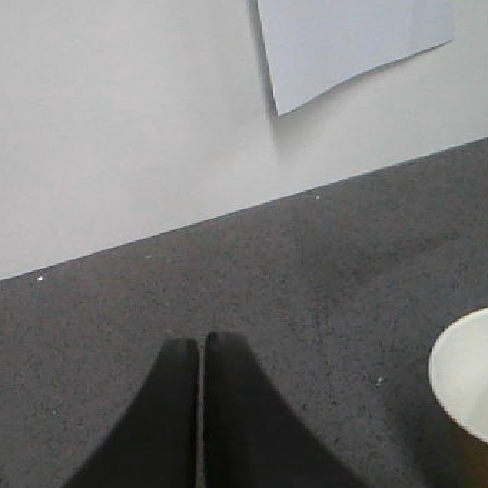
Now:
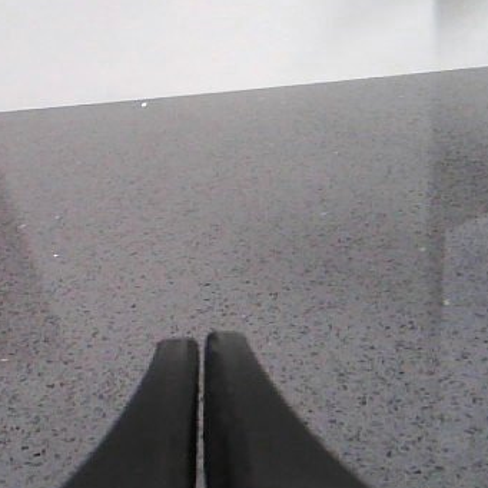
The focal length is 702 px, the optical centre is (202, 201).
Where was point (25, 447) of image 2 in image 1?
out of view
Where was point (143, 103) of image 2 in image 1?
[36, 275]
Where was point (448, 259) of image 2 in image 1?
hidden
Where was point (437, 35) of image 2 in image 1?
[283, 165]
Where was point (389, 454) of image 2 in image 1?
out of view
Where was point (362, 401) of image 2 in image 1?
out of view
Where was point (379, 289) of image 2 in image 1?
out of view
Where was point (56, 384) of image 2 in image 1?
out of view
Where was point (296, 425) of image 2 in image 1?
on the gripper
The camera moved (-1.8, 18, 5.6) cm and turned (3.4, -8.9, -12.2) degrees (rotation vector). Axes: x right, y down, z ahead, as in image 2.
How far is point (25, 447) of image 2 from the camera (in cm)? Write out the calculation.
Same point in image 1: out of view, so can't triangulate
Estimated depth ~ 25.6 cm
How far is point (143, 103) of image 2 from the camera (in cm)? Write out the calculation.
Same point in image 1: (36, 275)
Lens distortion: small
Without the rotation = (36, 275) rotated by (-3.4, 8.9, 12.2) degrees = (131, 290)
Parallax in y = 290 - 103 = 187 px
Pixels from centre = 290 - 201 = 89 px
Depth = (focal length * move down - pixels from centre * move ahead) / parallax = (702 * 18 - 89 * 5.6) / 187 = (12636 - 498.4) / 187 = 12137.6 / 187 = 64.9 cm
